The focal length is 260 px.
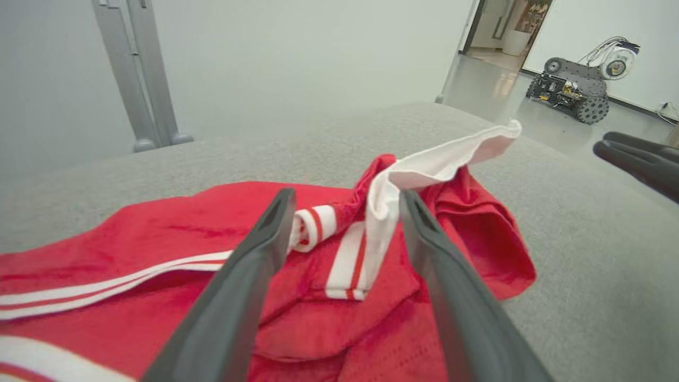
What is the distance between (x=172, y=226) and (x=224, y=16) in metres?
0.48

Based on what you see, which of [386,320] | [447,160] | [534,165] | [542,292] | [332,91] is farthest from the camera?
[332,91]

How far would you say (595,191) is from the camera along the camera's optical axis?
0.32 m

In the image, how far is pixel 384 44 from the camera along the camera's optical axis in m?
0.74

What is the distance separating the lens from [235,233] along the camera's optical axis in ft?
0.49

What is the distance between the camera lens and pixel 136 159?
248 mm

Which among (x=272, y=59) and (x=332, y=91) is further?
(x=332, y=91)

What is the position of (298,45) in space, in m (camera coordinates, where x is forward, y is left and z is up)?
(0.589, 0.092, 0.317)

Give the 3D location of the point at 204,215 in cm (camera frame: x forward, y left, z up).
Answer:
(15.8, 8.3, -2.0)

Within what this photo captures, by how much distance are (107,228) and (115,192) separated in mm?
71

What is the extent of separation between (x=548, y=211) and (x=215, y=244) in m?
0.31

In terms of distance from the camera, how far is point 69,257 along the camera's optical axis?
131 mm

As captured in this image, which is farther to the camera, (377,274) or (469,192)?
(469,192)

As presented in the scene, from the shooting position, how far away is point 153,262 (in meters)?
0.14

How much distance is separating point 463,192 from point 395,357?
9.3 centimetres

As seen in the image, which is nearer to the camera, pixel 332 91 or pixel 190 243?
pixel 190 243

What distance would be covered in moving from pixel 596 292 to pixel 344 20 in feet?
2.23

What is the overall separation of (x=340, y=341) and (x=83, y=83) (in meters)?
0.55

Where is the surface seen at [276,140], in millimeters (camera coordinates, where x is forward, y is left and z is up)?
(309, 75, 50)

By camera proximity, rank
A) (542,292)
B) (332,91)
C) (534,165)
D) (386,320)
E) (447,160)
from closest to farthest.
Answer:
(386,320) < (447,160) < (542,292) < (534,165) < (332,91)

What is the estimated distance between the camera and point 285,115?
2.190 feet

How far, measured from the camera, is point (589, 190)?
12.50 inches

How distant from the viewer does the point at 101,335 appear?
0.365ft
